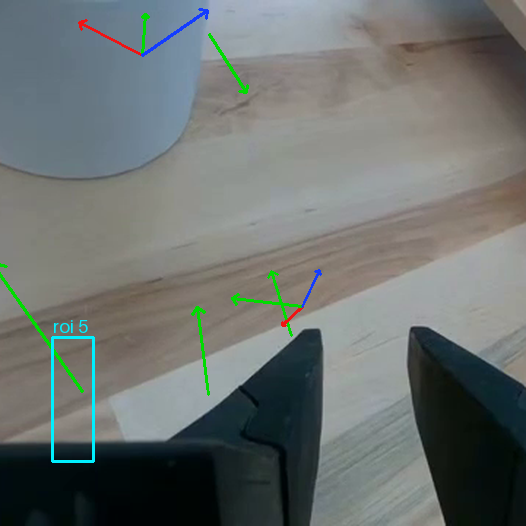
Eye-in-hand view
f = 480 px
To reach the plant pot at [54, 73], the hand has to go left.
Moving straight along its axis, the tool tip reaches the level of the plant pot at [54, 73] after 39 millimeters.
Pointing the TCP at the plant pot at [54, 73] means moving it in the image up.
